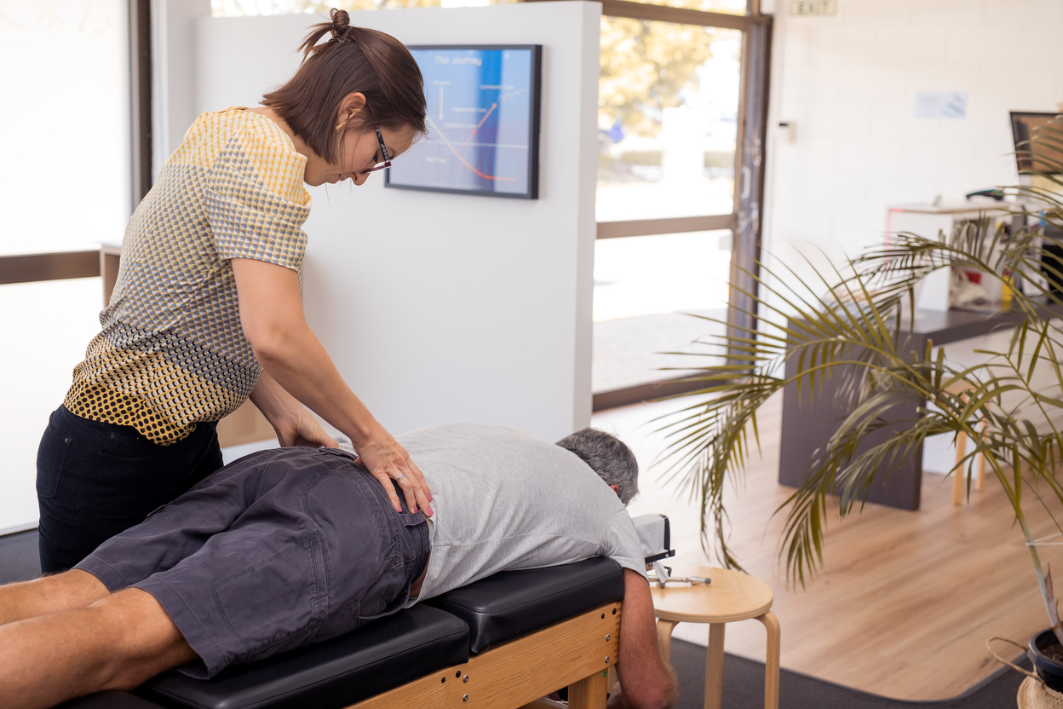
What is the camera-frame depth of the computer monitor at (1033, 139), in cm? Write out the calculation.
Edge pixels: (1036, 111), (1036, 174)
Actual size parallel to the image plane ≈ 24.6 cm
Size in pixels = 174 - 111 = 63 px
Focal length ≈ 1060 px
Distance = focal length × actual size / size in pixels = 1060 × 24.6 / 63 = 413.9 cm
